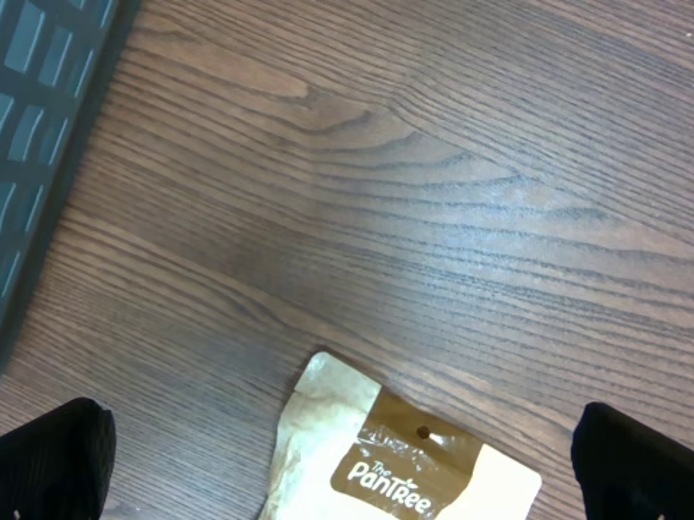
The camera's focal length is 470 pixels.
> distance from camera to the point at (408, 468)? Don't use digits.
twenty-seven centimetres
> What is the distance between the camera and the point at (402, 51)? Don't use digits.
twenty-seven centimetres
> Check whether the distance from the camera to the point at (19, 383) exceeds 15 centimetres. (yes/no)
yes
> Can you tell me whether the point at (187, 478) or the point at (686, 464) is closer to the camera?
the point at (686, 464)
